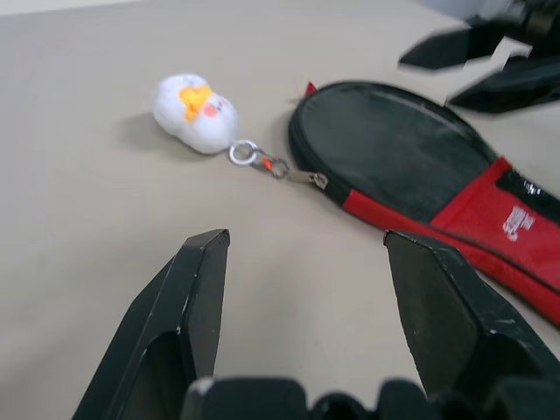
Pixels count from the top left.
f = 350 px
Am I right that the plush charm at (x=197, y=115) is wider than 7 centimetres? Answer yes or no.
No.
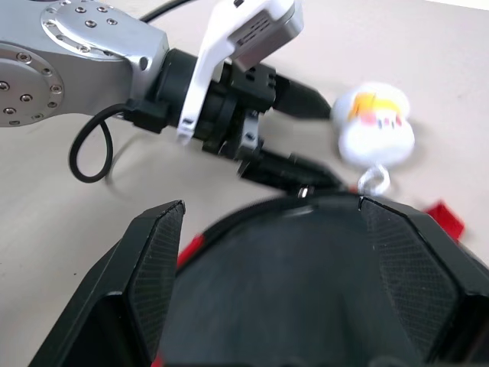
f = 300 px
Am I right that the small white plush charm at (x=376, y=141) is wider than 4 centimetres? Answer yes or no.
Yes.
